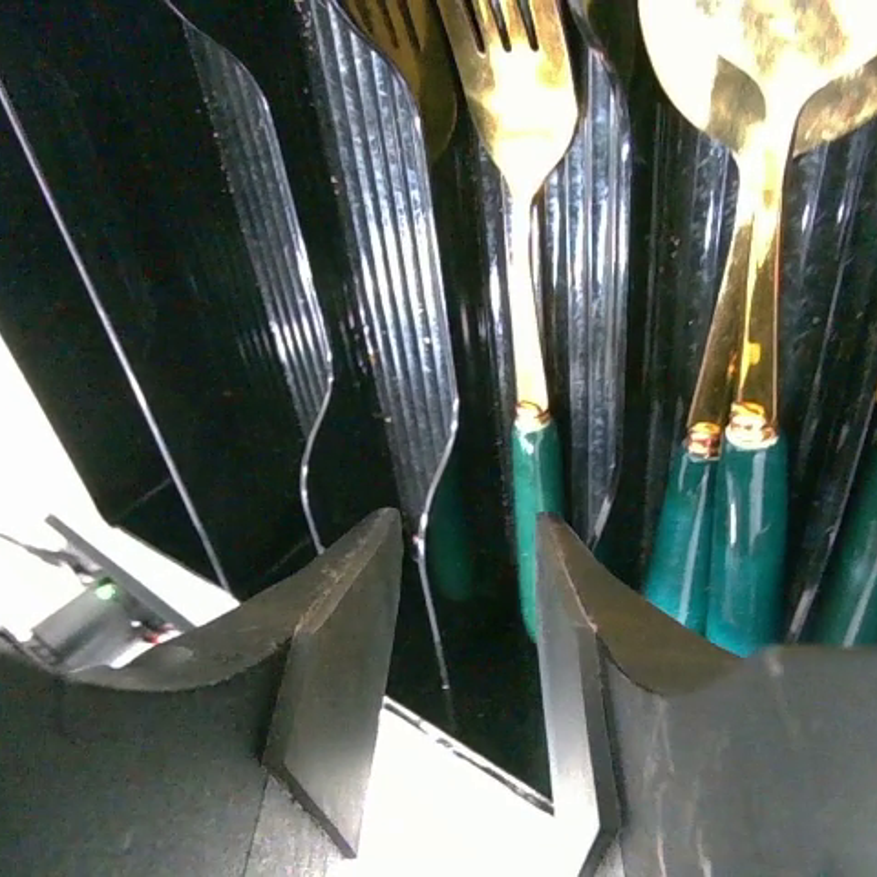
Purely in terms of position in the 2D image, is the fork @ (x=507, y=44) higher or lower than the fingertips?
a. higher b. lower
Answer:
a
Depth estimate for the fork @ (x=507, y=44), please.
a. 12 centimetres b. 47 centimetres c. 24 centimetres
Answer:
a
